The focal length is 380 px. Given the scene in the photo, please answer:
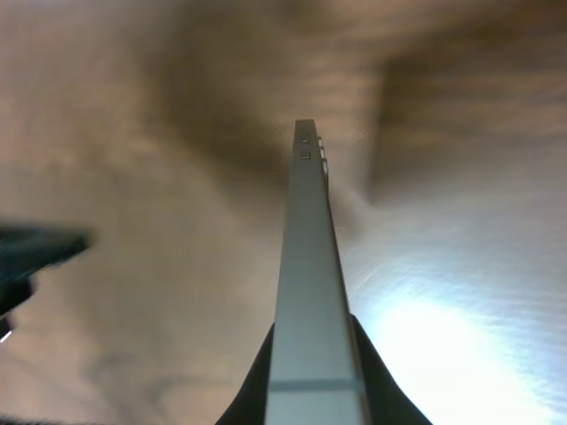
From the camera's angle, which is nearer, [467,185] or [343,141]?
[467,185]

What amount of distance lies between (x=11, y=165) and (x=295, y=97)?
14.83 inches

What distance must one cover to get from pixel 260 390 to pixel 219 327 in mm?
251

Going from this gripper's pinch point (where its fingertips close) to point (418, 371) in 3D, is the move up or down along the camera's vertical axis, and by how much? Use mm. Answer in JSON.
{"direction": "down", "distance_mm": 61}

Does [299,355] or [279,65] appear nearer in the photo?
[299,355]

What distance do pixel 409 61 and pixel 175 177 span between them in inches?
7.80

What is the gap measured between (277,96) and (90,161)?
8.46 inches

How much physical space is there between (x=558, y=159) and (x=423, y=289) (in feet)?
0.32

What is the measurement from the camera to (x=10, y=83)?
1.420 feet

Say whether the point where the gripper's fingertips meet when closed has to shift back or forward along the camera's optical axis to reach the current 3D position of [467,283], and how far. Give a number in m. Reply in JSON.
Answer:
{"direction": "forward", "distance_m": 0.112}

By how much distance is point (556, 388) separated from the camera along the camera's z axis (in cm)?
18.9

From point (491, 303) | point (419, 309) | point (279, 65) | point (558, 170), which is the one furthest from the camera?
point (279, 65)

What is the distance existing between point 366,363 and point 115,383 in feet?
1.28

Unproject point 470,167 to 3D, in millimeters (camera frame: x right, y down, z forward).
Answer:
(100, -24, 199)

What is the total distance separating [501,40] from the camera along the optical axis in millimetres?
186

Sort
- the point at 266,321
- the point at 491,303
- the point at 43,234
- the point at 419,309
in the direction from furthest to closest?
the point at 266,321 > the point at 419,309 > the point at 491,303 > the point at 43,234

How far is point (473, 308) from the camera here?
206 millimetres

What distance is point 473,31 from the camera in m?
0.19

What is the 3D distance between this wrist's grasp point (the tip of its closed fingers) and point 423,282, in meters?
0.15

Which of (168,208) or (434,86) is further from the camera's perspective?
(168,208)

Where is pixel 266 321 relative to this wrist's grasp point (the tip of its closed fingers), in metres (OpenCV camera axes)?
(-0.017, 0.046, 0.188)

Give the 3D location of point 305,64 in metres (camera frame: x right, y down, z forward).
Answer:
(0.014, -0.095, 0.243)

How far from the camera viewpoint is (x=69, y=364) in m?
0.43

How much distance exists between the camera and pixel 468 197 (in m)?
0.20

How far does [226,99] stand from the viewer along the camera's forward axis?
0.918ft

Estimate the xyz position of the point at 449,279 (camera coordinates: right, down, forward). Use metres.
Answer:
(0.094, 0.038, 0.211)

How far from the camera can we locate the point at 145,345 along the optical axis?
0.36 meters
